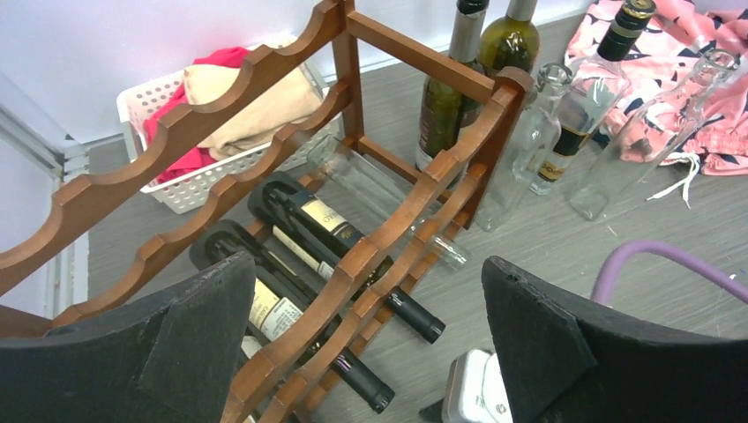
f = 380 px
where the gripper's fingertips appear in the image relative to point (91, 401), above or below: above
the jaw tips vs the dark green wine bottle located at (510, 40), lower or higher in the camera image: lower
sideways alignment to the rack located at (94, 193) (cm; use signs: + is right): -21.4
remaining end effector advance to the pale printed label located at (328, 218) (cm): 21.5
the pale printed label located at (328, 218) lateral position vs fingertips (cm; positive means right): -5.3
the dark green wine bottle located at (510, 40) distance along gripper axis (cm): 35.5
